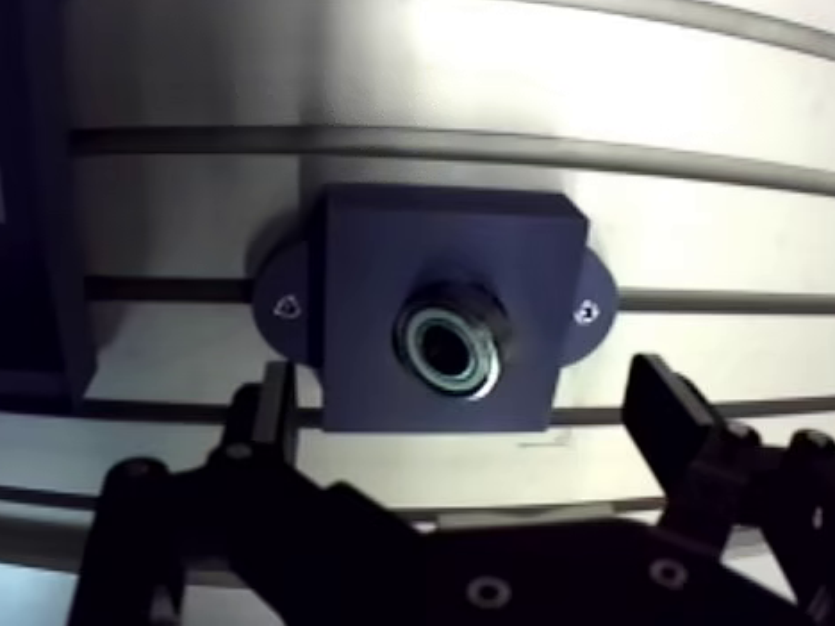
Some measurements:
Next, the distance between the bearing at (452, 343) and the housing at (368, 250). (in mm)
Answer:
36 millimeters.
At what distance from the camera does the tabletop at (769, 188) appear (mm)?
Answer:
207 millimeters.
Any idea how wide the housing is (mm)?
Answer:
78 millimeters.
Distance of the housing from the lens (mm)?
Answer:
188 millimeters.
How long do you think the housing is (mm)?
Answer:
119 millimeters.
